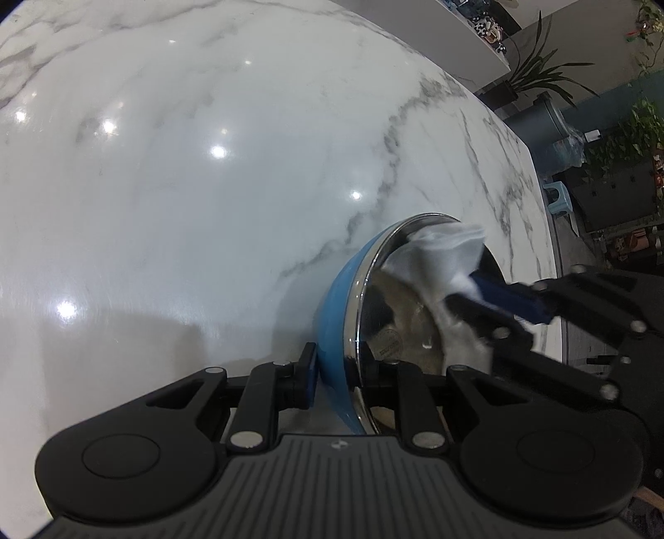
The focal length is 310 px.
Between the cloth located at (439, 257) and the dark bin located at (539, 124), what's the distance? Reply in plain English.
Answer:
Measured point to point, the cloth located at (439, 257) and the dark bin located at (539, 124) are 1740 mm apart.
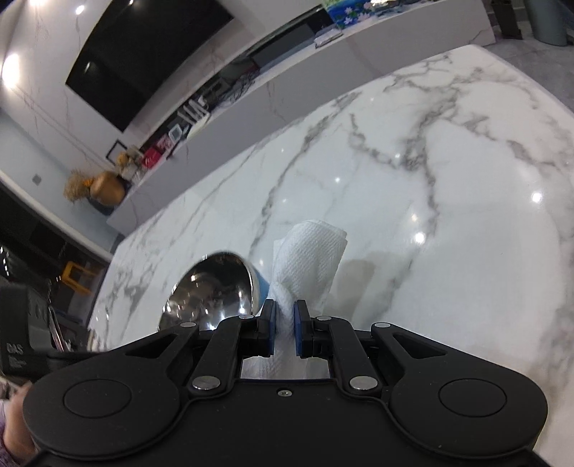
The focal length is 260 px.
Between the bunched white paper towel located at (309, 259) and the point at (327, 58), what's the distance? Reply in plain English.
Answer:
Measured point to point, the bunched white paper towel located at (309, 259) and the point at (327, 58) are 1320 mm apart.
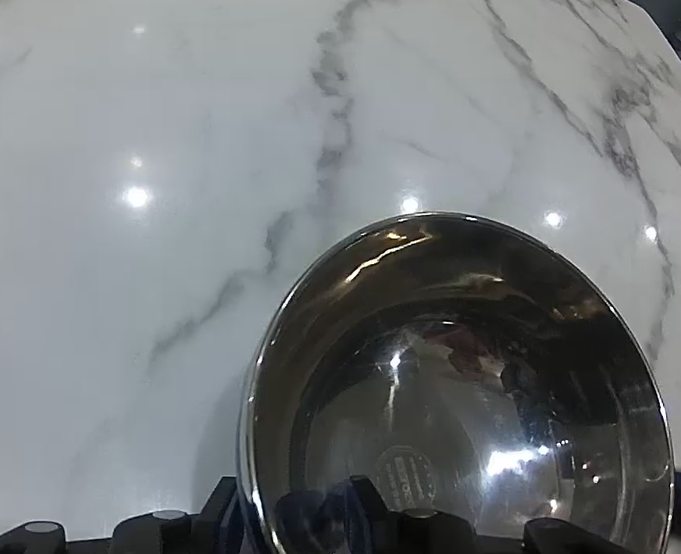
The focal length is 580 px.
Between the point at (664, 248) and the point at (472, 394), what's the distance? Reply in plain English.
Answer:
Measured point to point, the point at (664, 248) and the point at (472, 394) are 223 mm apart.
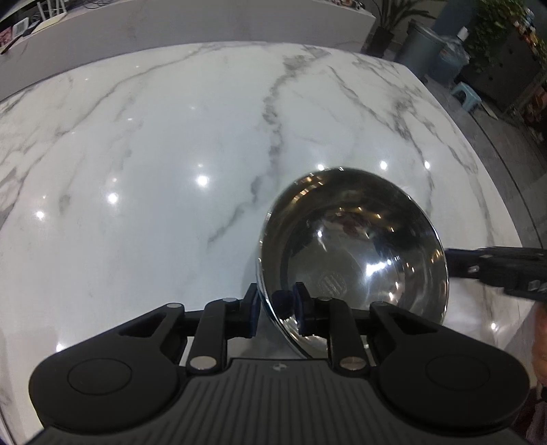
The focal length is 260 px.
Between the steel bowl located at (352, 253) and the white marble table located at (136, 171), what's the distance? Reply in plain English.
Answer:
Measured point to point, the steel bowl located at (352, 253) and the white marble table located at (136, 171) are 202 mm apart.
